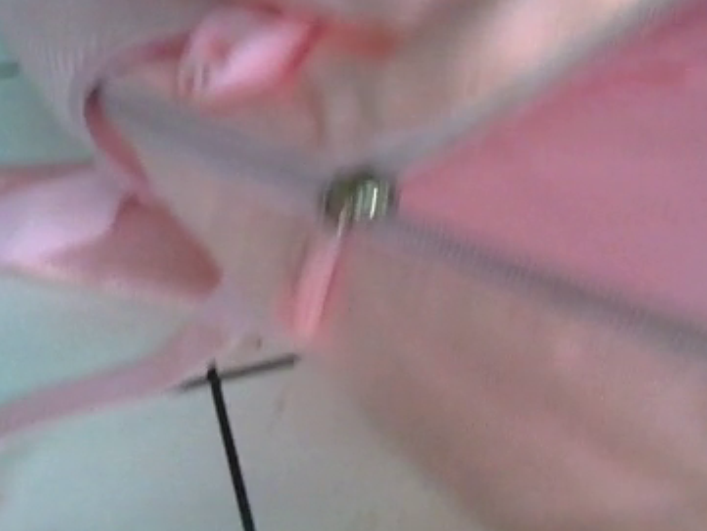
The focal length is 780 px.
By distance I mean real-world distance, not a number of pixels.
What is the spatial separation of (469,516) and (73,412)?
14.3 centimetres

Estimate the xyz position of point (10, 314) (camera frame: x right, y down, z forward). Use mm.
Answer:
(-129, 19, 308)

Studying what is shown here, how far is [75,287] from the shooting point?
12.49 inches

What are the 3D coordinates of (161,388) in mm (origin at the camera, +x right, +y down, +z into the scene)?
(-69, 45, 288)

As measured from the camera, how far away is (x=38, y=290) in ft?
1.035

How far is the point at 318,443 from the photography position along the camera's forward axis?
274 mm

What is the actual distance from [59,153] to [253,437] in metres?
0.170

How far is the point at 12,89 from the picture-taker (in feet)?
1.288

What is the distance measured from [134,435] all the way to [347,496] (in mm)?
78

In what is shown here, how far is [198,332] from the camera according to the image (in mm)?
304

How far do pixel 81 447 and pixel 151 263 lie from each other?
8.0 centimetres

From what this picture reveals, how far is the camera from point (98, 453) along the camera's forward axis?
0.271 metres

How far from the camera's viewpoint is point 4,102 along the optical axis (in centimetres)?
38.6

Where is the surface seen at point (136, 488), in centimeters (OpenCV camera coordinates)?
(-7.2, 7.5, 26.3)

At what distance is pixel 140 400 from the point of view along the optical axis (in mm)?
284

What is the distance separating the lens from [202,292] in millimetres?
313

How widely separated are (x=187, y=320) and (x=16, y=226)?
85 millimetres
